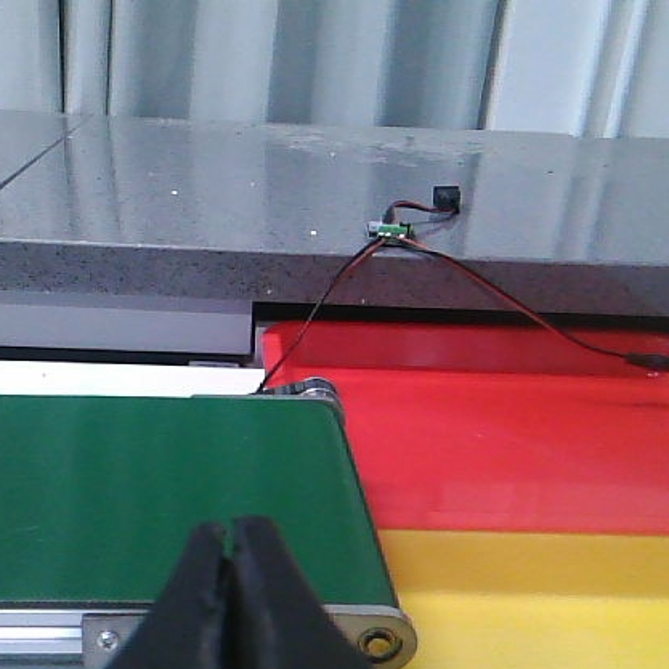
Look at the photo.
If the goal is to get the yellow tray near (578,650) farther from the photo's vertical midline, should I tap its left or right side?
=> left
Does moving the yellow tray near (578,650) to the image centre require decreasing its x-coordinate?
=> yes
